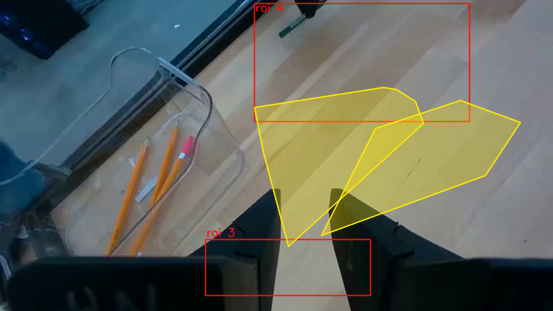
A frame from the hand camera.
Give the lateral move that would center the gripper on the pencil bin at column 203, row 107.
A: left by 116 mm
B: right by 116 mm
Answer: A
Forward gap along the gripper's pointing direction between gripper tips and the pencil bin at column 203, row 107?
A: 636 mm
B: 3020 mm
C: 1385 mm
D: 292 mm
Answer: D
